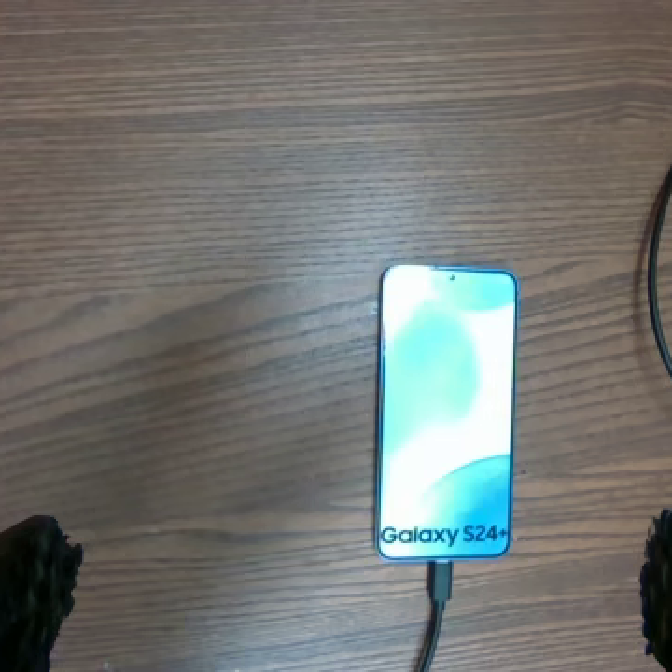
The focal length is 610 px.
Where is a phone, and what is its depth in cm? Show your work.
Pixel: (448, 307)
Edges: (442, 559), (450, 268)
Size in the image = sqrt((450 - 442)**2 + (559 - 268)**2) = 291 px
Physical size ~ 15.8 cm
Depth = focal length * physical size / size in the image = 610 * 15.8 / 291 = 33.1 cm
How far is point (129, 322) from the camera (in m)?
0.312
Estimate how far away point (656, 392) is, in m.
0.356
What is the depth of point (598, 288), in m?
0.350
